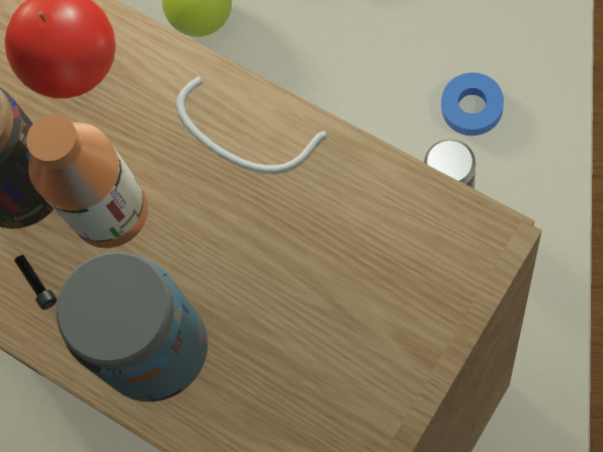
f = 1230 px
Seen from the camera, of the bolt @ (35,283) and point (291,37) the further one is point (291,37).
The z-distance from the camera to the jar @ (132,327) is 71.1 cm.
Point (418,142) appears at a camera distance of 140.0 cm.
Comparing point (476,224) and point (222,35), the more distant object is point (222,35).
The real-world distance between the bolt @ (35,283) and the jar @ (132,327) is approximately 14.7 cm.
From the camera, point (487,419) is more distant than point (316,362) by 44.4 cm.
